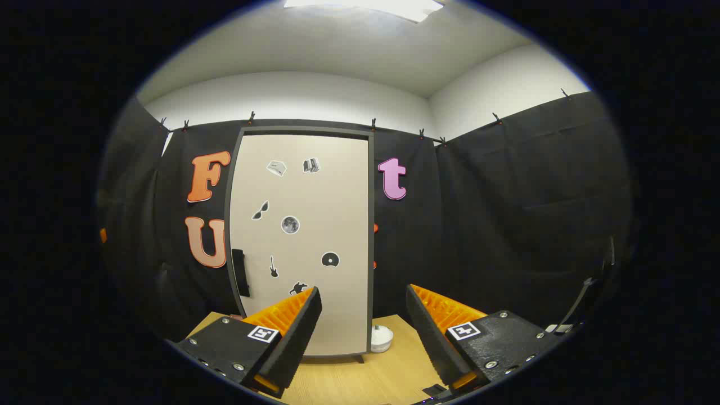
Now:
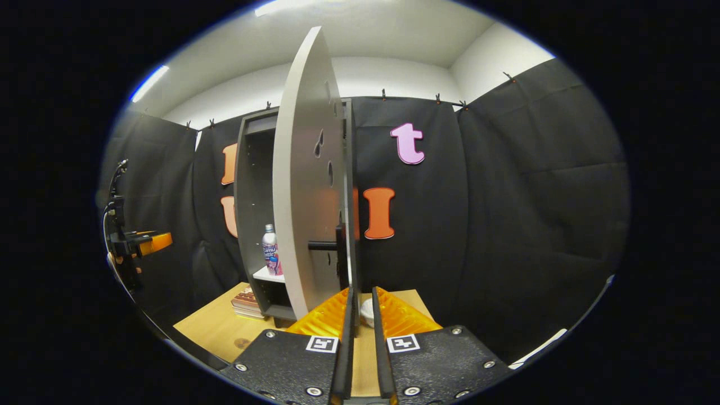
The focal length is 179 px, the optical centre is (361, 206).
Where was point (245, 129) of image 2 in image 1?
moved
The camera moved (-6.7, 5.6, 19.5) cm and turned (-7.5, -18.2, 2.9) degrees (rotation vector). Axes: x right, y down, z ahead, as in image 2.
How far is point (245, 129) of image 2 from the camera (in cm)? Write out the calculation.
Match in image 1: it moved, so can't triangulate
Depth by eye ≈ 13.2 cm
